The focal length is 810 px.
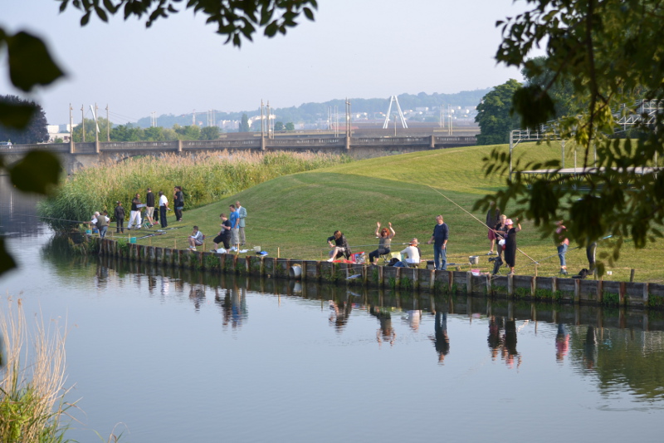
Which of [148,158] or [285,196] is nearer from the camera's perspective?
[285,196]

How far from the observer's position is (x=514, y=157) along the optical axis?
2227 inches

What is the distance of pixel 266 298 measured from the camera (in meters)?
26.2

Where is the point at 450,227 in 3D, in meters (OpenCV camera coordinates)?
(4.76, 0.23, 32.56)

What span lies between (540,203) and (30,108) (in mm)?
3664

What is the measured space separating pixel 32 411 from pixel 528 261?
61.8 feet

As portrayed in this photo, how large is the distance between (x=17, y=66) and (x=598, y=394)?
15.2 metres

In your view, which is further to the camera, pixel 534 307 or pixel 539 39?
pixel 534 307

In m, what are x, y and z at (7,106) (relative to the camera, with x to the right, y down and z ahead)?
(-0.77, -0.27, 1.91)

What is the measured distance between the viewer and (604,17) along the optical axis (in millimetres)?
6637

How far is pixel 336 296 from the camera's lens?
1019 inches

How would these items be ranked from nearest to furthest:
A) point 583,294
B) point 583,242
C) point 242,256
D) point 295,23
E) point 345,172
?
point 583,242, point 295,23, point 583,294, point 242,256, point 345,172

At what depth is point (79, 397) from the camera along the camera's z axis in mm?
16234

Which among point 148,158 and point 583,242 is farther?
point 148,158

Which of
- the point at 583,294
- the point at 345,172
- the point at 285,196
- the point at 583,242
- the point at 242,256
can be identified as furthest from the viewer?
the point at 345,172

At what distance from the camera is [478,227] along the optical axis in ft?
106

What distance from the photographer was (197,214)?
1766 inches

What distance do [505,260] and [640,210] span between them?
18.9 meters

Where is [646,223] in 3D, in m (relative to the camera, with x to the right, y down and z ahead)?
(2.09, 0.02, 5.38)

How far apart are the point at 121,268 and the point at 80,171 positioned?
59.3 ft

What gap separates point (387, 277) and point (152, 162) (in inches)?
1155

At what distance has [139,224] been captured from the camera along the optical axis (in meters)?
41.0

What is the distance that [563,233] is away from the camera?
5.19m
